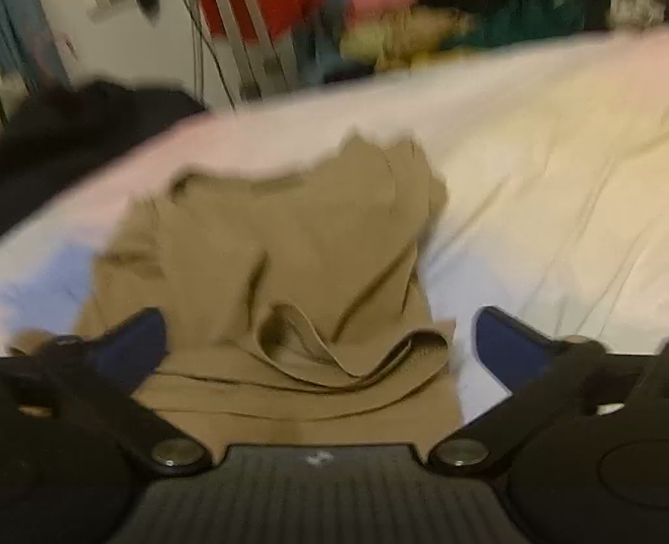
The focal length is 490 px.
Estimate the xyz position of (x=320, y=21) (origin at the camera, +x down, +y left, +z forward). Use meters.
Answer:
(-0.733, 0.038, 1.298)

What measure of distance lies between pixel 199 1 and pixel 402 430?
1162 mm

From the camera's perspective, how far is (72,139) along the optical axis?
536 millimetres

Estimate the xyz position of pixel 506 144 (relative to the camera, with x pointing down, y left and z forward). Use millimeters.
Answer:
(-110, -154, 405)

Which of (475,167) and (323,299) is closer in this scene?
(323,299)

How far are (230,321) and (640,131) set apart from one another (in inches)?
15.51

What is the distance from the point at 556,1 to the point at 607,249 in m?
0.939

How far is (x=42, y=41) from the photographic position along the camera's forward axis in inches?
58.49

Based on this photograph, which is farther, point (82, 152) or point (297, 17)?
point (297, 17)

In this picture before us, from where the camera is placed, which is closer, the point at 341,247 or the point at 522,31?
the point at 341,247

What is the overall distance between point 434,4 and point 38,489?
1339 millimetres

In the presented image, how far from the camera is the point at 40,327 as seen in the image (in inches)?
14.68

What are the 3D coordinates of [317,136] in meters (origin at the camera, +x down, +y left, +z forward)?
(-0.149, 0.019, 0.521)

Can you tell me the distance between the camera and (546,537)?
0.047m

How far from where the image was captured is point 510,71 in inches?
20.17

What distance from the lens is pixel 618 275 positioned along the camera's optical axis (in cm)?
28.7

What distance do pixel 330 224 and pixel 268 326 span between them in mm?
94

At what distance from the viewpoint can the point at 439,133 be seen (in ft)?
1.491

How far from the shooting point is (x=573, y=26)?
90.9cm

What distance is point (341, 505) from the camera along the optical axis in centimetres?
5.3

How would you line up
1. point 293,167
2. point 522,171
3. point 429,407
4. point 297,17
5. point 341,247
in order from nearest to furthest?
point 429,407 < point 341,247 < point 522,171 < point 293,167 < point 297,17

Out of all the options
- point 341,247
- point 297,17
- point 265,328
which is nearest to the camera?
point 265,328

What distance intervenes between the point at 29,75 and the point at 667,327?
2.069 m
